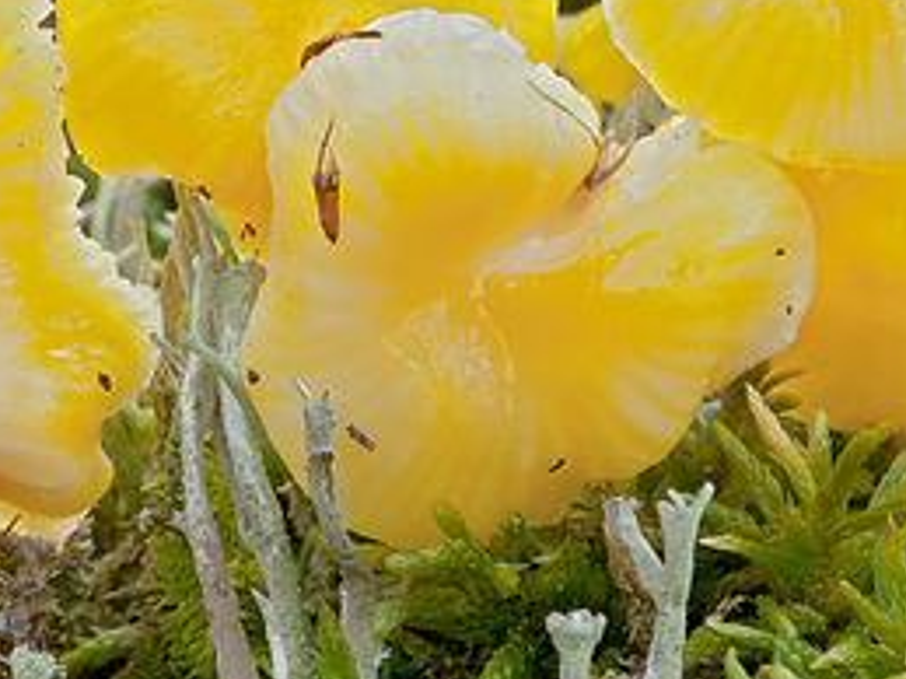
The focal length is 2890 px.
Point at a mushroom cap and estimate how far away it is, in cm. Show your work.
Location: (505, 278)
Opposite edges: (274, 250), (799, 313)
Size in the image = √((799 - 274)² + (313 - 250)²) = 529 px
Real size ≈ 2.8 cm
Distance from the camera = focal length · real size / size in the image = 2890 · 2.8 / 529 = 15.3 cm
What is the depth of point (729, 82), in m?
0.153
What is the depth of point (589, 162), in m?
0.156
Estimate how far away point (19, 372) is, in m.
0.157
